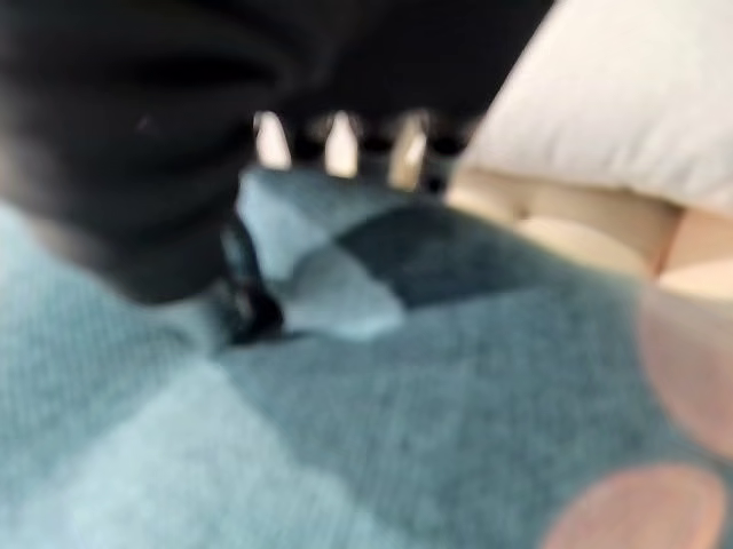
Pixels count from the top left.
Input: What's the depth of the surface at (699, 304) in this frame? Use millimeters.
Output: 88mm
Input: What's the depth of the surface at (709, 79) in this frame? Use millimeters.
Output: 261mm
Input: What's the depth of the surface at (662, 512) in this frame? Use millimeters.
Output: 67mm
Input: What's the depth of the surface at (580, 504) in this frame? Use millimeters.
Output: 66mm
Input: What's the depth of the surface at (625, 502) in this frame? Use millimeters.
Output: 67mm
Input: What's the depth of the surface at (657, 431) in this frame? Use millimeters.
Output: 74mm
